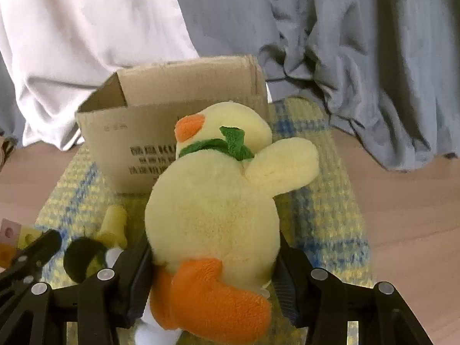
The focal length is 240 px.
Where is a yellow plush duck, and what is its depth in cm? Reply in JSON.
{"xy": [211, 209], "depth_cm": 8.5}
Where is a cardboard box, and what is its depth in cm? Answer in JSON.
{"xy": [127, 121], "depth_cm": 23.3}
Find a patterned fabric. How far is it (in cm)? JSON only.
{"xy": [320, 216], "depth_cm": 26.3}
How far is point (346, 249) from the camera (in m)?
0.224
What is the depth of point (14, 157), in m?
0.486
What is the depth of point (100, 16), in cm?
33.9
